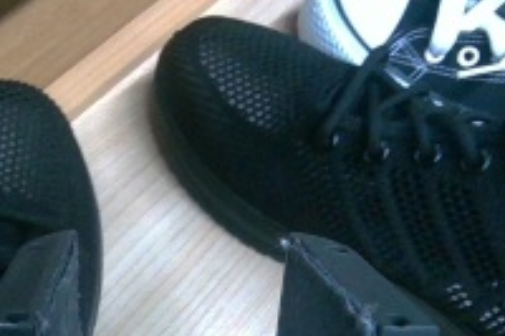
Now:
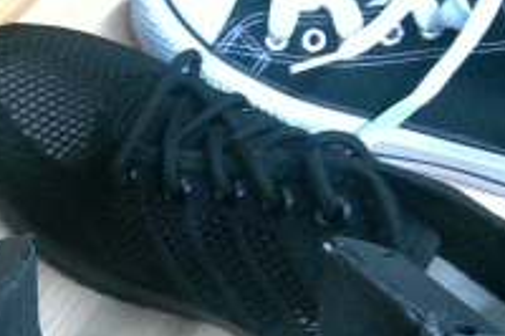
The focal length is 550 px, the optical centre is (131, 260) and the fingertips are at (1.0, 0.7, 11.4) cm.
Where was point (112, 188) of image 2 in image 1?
[316, 148]
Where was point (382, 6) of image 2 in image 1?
out of view
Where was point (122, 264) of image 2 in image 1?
[302, 219]
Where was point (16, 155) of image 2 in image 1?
[219, 120]
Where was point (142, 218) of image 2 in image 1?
[336, 176]
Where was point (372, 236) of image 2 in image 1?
out of view
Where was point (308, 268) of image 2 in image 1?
[495, 219]
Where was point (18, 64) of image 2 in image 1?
[226, 47]
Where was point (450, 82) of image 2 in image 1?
out of view
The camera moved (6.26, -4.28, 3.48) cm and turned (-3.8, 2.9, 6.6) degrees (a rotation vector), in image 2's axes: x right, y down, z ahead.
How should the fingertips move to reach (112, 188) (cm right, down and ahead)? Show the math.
In image 1: (316, 148)
Lens distortion: small
Corrected for the turn = (316, 148) rotated by (3.8, -2.9, -6.6) degrees = (272, 92)
Disparity in x = 272 - 112 = 160 px
Pixels from centre = 272 - 131 = 141 px
Depth = (focal length * move right - pixels from centre * move ahead) / disparity = (550 * 6.26 - 141 * 3.48) / 160 = (3443 - 490.68) / 160 = 2952.32 / 160 = 18.5 cm
Right of the camera = (x - centre x) * depth / focal length = (112 - 131) * 18.5 / 550 = -0.6 cm
Down from the camera = (y - centre y) * depth / focal length = (188 - 260) * 18.5 / 550 = -2.4 cm
From the fingertips = (right, down, depth) - fingertips = (-0.6, -2.4, 18.5) - (1.0, 0.7, 11.4) = (-1.6, -3.1, 7.1) cm
Would the fingertips close on that exact spot? no
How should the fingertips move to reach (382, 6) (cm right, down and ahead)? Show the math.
In image 1: out of view, so can't triangulate
Estimated depth: about 23.3 cm
Right of the camera: about 10.7 cm
Down from the camera: about -10.9 cm
From the fingertips = (right, down, depth) - fingertips = (10.7, -10.9, 23.3) - (1.0, 0.7, 11.4) = (9.7, -11.6, 11.9) cm
Would the fingertips close on that exact spot? no
